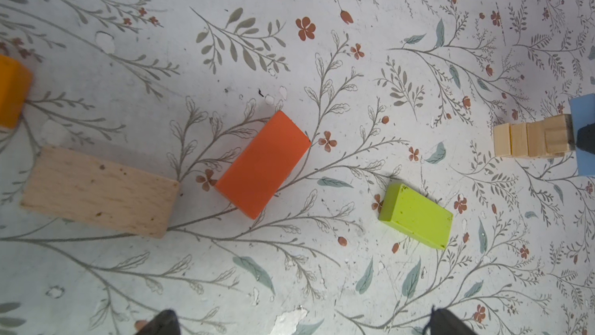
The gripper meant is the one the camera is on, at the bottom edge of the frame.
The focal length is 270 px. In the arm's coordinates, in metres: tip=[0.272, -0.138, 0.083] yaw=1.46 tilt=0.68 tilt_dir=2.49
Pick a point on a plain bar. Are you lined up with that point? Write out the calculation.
Plain bar: at (98, 192)
Where the gripper would land if lowered vertically: (256, 272)
Offset right in the image ~ -0.080 m
Offset up in the image ~ 0.045 m
Image right, in the arm's axes = (cos(yaw), sin(yaw)) = (cos(1.46), sin(1.46)) = (0.111, 0.994)
Image up, in the arm's axes = (-sin(yaw), cos(yaw)) = (-0.994, 0.111)
Move = offset right * image right + offset up * image up = -0.080 * (0.111, 0.994) + 0.045 * (-0.994, 0.111) = (-0.054, -0.075) m
Goal = tip + move = (0.272, -0.138) + (-0.054, -0.075) = (0.218, -0.213) m
Length of the move = sqrt((-0.054)**2 + (-0.075)**2) = 0.092 m
Lined up (within 0.02 m)? 0.092 >= 0.02, so no
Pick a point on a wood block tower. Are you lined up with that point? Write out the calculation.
Wood block tower: at (528, 140)
Where the gripper would land if lowered vertically: (256, 272)
Offset right in the image ~ 0.245 m
Offset up in the image ~ 0.094 m
Image right, in the arm's axes = (cos(yaw), sin(yaw)) = (cos(1.46), sin(1.46)) = (0.111, 0.994)
Image up, in the arm's axes = (-sin(yaw), cos(yaw)) = (-0.994, 0.111)
Move = offset right * image right + offset up * image up = 0.245 * (0.111, 0.994) + 0.094 * (-0.994, 0.111) = (-0.066, 0.254) m
Goal = tip + move = (0.272, -0.138) + (-0.066, 0.254) = (0.206, 0.116) m
Length of the move = sqrt((-0.066)**2 + 0.254**2) = 0.262 m
Lined up (within 0.02 m)? 0.262 >= 0.02, so no
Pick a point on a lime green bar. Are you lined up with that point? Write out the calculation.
Lime green bar: at (416, 215)
Where the gripper would land if lowered vertically: (256, 272)
Offset right in the image ~ 0.120 m
Offset up in the image ~ 0.031 m
Image right, in the arm's axes = (cos(yaw), sin(yaw)) = (cos(1.46), sin(1.46)) = (0.111, 0.994)
Image up, in the arm's axes = (-sin(yaw), cos(yaw)) = (-0.994, 0.111)
Move = offset right * image right + offset up * image up = 0.120 * (0.111, 0.994) + 0.031 * (-0.994, 0.111) = (-0.017, 0.123) m
Goal = tip + move = (0.272, -0.138) + (-0.017, 0.123) = (0.255, -0.015) m
Length of the move = sqrt((-0.017)**2 + 0.123**2) = 0.124 m
Lined up (within 0.02 m)? 0.124 >= 0.02, so no
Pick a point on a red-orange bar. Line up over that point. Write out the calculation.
Red-orange bar: at (264, 164)
Where the gripper would land if lowered vertically: (256, 272)
Offset right in the image ~ 0.000 m
Offset up in the image ~ 0.062 m
Image right, in the arm's axes = (cos(yaw), sin(yaw)) = (cos(1.46), sin(1.46)) = (0.111, 0.994)
Image up, in the arm's axes = (-sin(yaw), cos(yaw)) = (-0.994, 0.111)
Move = offset right * image right + offset up * image up = 0.000 * (0.111, 0.994) + 0.062 * (-0.994, 0.111) = (-0.062, 0.007) m
Goal = tip + move = (0.272, -0.138) + (-0.062, 0.007) = (0.210, -0.131) m
Length of the move = sqrt((-0.062)**2 + 0.007**2) = 0.062 m
Already lined up (within 0.02 m)? 0.062 >= 0.02, so no
